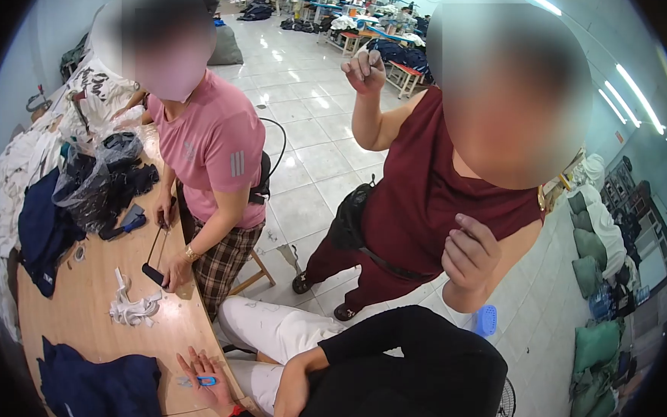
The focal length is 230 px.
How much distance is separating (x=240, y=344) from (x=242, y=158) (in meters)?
0.602

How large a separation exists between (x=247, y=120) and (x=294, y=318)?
499 millimetres

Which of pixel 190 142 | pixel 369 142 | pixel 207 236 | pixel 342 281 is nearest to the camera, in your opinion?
pixel 190 142

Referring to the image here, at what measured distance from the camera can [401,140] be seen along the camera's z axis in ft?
1.498

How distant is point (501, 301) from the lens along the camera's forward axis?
186.5 cm

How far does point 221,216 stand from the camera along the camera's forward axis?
50.5cm

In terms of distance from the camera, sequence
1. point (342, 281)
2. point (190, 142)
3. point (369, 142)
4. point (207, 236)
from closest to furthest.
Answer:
point (190, 142) < point (207, 236) < point (369, 142) < point (342, 281)

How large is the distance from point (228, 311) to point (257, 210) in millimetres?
327

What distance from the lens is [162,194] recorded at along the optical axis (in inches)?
23.49

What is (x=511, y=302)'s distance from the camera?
70.75 inches

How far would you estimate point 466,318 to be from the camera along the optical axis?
1527 millimetres

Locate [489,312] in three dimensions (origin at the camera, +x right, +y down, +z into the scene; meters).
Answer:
(1.238, 0.835, 1.416)

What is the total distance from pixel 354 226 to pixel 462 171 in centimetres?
31.9

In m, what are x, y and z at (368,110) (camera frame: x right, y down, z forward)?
(0.082, -0.228, 0.508)

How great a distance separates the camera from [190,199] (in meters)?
0.599

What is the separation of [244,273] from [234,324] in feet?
2.919

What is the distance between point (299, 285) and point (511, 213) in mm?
1280

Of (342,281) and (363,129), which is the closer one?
(363,129)

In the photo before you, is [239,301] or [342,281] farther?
[342,281]

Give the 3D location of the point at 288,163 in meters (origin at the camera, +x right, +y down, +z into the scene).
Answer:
(-0.400, -0.396, 2.015)

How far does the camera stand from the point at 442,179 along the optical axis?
1.281 ft

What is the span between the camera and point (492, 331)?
4.434 feet
